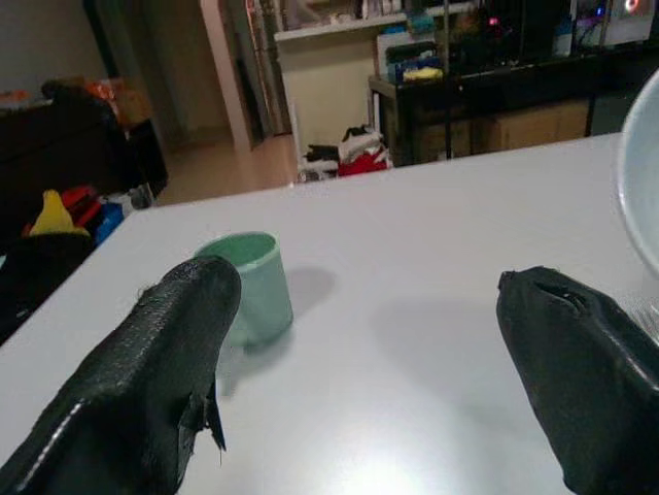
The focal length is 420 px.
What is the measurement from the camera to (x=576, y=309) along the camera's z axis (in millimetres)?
74

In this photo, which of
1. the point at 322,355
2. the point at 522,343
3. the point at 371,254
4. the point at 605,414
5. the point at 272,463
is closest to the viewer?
the point at 605,414

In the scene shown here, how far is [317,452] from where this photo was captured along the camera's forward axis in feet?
0.912

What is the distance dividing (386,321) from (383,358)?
0.047 metres

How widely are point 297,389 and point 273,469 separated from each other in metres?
0.067

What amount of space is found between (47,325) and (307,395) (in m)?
0.333

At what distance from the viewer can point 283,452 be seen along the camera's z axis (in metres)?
0.281

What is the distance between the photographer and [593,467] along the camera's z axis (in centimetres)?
7.0

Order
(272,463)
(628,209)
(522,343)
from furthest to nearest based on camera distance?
(272,463)
(628,209)
(522,343)

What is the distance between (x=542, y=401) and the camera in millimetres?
82

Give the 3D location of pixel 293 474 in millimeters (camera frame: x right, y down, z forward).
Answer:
(-24, 143, 266)

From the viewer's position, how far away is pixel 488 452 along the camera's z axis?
0.260 metres

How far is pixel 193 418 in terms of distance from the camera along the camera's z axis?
0.072m

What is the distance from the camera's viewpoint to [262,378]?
13.48 inches

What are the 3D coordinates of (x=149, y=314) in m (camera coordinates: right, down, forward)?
(-0.030, 0.011, 0.070)

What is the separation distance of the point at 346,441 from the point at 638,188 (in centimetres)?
22.3

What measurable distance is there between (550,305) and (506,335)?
0.021 m

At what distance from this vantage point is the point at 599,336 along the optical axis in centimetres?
6.8

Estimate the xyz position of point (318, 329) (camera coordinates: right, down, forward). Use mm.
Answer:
(-13, 74, 387)

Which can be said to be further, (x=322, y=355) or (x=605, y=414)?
(x=322, y=355)

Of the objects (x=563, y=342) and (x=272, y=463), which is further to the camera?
(x=272, y=463)

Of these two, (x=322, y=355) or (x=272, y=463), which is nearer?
(x=272, y=463)
